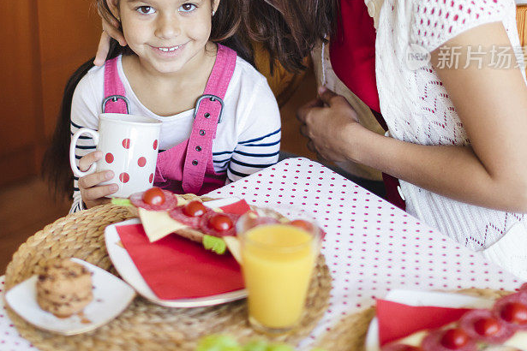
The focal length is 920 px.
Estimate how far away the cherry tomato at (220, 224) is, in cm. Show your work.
Opposite edges: (207, 223), (234, 223)
Real span ≈ 3.1 cm
Apparent span = 234 − 207 = 27 px
Distance = focal length × real span / apparent span = 920 × 3.1 / 27 = 105.6 cm
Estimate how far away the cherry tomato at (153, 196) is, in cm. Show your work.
Opposite edges: (141, 199), (165, 199)
Real span ≈ 2.8 cm
Apparent span = 165 − 141 = 24 px
Distance = focal length × real span / apparent span = 920 × 2.8 / 24 = 107.3 cm
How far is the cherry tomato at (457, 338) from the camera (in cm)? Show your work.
Opposite edges: (440, 340), (470, 340)
Real span ≈ 2.8 cm
Apparent span = 470 − 440 = 30 px
Distance = focal length × real span / apparent span = 920 × 2.8 / 30 = 85.9 cm
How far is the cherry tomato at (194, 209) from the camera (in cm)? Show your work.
Opposite edges: (181, 208), (207, 208)
Real span ≈ 2.9 cm
Apparent span = 207 − 181 = 26 px
Distance = focal length × real span / apparent span = 920 × 2.9 / 26 = 102.6 cm
